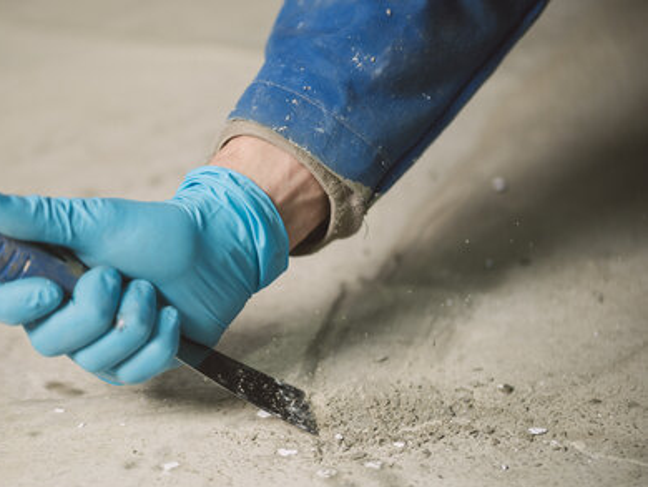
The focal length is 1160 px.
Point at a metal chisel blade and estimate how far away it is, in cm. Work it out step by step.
Pixel: (251, 384)
Edges: (180, 346), (318, 427)
Size in the image = √((318 − 180)² + (427 − 346)²) = 160 px
Physical size ≈ 8.7 cm
Distance = focal length × physical size / size in the image = 1160 × 8.7 / 160 = 63.1 cm
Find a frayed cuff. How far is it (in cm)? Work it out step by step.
Pixel: (329, 182)
Edges: (230, 120), (358, 228)
Size in the image = √((358 − 230)² + (228 − 120)²) = 167 px
Physical size ≈ 9.7 cm
Distance = focal length × physical size / size in the image = 1160 × 9.7 / 167 = 67.4 cm
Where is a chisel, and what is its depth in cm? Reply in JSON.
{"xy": [67, 275], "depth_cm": 58.0}
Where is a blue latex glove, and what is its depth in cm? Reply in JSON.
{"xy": [152, 260], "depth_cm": 59.4}
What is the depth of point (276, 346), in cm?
71.1
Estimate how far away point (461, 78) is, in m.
0.677
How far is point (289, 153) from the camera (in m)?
0.656
